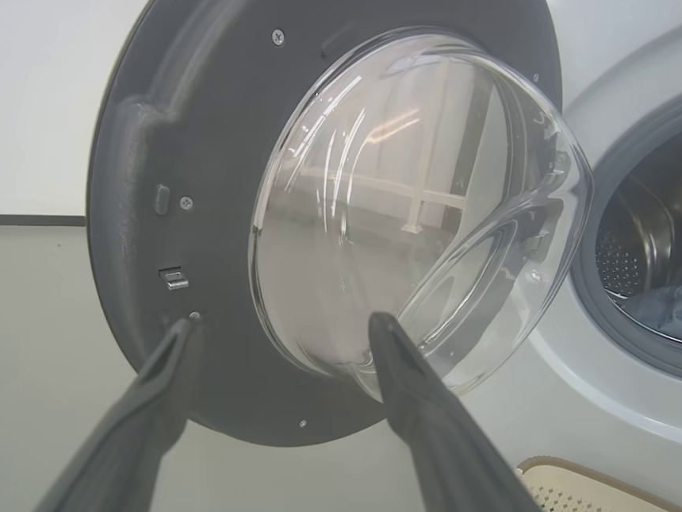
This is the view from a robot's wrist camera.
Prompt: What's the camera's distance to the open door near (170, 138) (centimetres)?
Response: 19.4 cm.

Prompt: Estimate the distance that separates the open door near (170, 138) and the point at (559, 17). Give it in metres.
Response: 0.456 m.

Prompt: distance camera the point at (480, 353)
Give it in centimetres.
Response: 39.0 cm.

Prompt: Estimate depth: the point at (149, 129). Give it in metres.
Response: 0.188 m.

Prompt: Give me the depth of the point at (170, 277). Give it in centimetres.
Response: 21.6 cm.

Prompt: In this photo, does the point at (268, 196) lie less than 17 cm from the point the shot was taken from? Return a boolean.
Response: False

